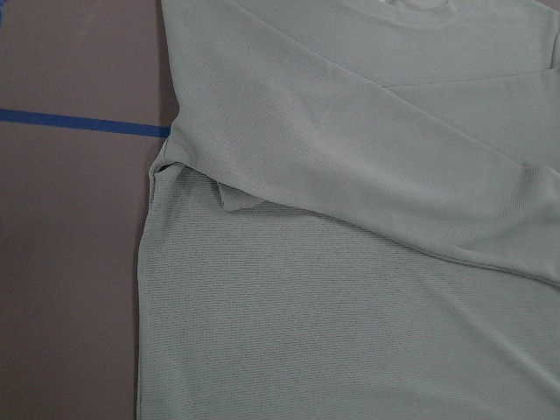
Find out if the spot at pixel 42,315 is farther than 0.5 m from the camera No
What's the depth to the spot at pixel 493,32? Approximately 0.485 m
Find the depth of the spot at pixel 187,138. Approximately 0.343 m
What distance is the spot at pixel 439,103 from the camera at? Approximately 0.435 m
By what amount is the spot at pixel 486,150 deeper than the spot at pixel 42,332? Approximately 0.147 m
